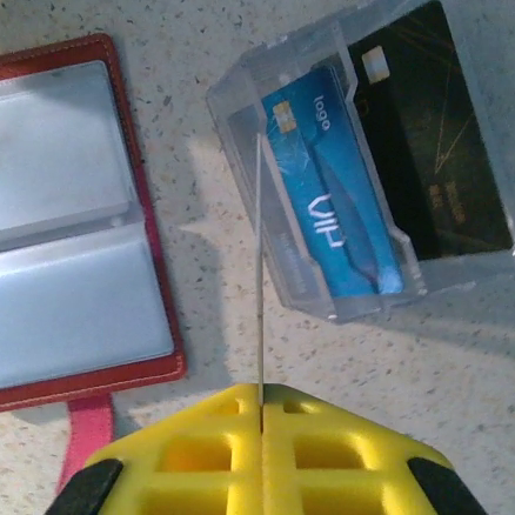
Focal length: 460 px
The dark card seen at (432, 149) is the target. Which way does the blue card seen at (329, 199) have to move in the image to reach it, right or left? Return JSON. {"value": "right"}
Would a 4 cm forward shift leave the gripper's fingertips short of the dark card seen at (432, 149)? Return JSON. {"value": true}
